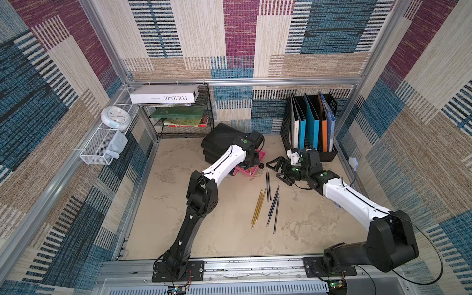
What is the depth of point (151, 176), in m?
1.04
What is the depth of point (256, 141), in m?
0.79
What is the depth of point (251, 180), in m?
1.02
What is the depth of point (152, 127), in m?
1.02
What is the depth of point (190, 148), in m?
1.16
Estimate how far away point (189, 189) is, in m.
0.61
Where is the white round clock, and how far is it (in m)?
(120, 117), 0.774 m
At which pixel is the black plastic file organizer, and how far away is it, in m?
(306, 123), 0.872 m
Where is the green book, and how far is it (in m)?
(196, 113), 1.017 m
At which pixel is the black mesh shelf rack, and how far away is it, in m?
(195, 120), 1.038 m
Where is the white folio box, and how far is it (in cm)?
(163, 96), 79.8 cm
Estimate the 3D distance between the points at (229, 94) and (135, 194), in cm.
76.0
